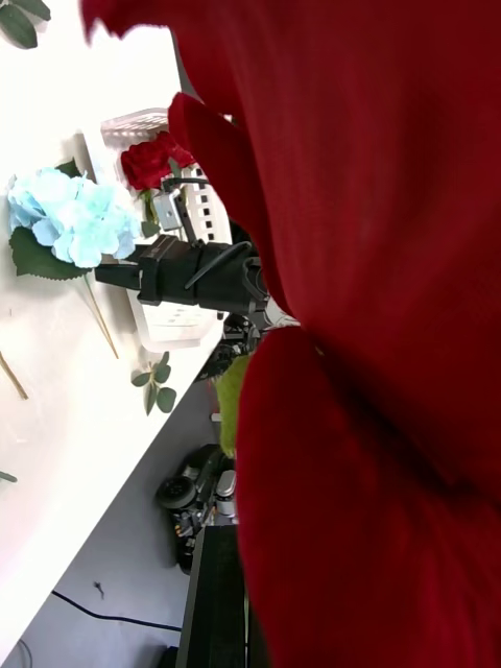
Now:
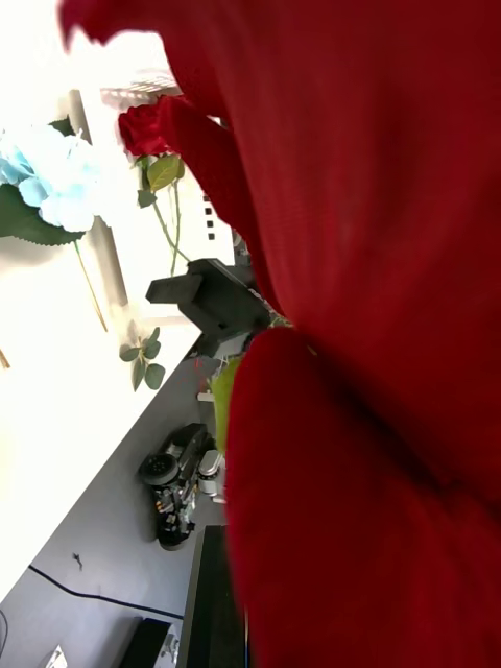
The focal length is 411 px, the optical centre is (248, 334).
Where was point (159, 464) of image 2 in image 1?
[176, 488]
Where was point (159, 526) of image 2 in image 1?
[179, 550]
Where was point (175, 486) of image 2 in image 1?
[194, 509]
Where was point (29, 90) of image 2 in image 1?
[38, 138]
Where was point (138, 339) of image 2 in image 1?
[148, 364]
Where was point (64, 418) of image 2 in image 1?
[80, 444]
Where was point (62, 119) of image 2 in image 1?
[67, 162]
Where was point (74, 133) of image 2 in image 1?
[80, 174]
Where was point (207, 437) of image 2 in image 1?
[223, 458]
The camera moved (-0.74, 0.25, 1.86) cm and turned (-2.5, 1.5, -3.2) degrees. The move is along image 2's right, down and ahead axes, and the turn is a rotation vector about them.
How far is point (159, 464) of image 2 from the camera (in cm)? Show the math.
Match in image 1: (176, 488)
Lens distortion: small
Corrected for the turn = (176, 488) rotated by (2.5, -1.5, 3.2) degrees = (158, 464)
Parallax in x = 158 - 159 = -1 px, too small to triangulate
Estimated depth ≈ 219.0 cm
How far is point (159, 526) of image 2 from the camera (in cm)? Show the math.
Match in image 1: (179, 550)
Lens distortion: small
Corrected for the turn = (179, 550) rotated by (2.5, -1.5, 3.2) degrees = (158, 524)
Parallax in y = 524 - 526 = -2 px, too small to triangulate
Estimated depth ≈ 235.3 cm
